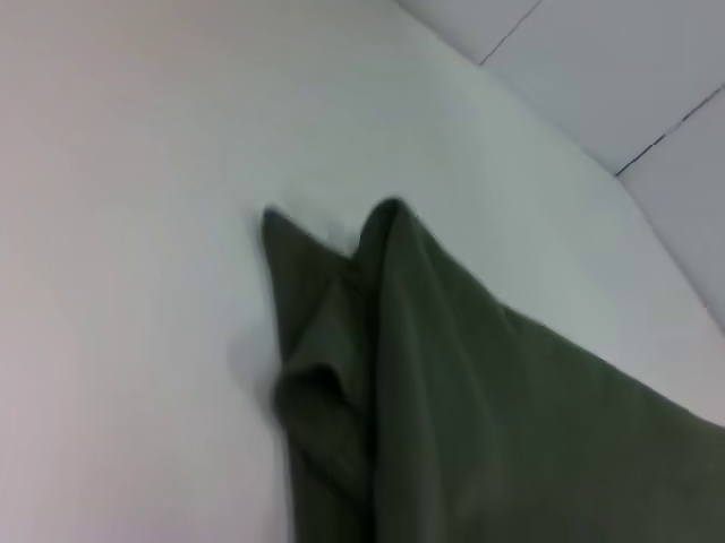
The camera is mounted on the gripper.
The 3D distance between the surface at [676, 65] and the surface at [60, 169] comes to 42.9 inches.
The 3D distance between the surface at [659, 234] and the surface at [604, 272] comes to 17.8 inches.
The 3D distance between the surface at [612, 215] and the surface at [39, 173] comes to 35.6 inches.
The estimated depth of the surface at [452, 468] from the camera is 12.5 inches.
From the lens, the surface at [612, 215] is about 40.5 inches away.
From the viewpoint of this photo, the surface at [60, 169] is 11.5 inches away.
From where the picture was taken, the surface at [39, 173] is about 11.1 inches away.
